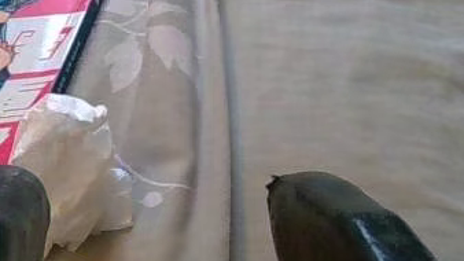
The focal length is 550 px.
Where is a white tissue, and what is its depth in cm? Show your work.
Location: (63, 143)
Edges: (45, 97), (95, 232)
Size in the image = √((95 - 45)² + (232 - 97)²) = 144 px
Physical size ≈ 5.9 cm
Distance = focal length · physical size / size in the image = 550 · 5.9 / 144 = 22.5 cm
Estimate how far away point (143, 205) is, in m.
0.24
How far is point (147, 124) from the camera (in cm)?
26.7
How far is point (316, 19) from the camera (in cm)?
31.6
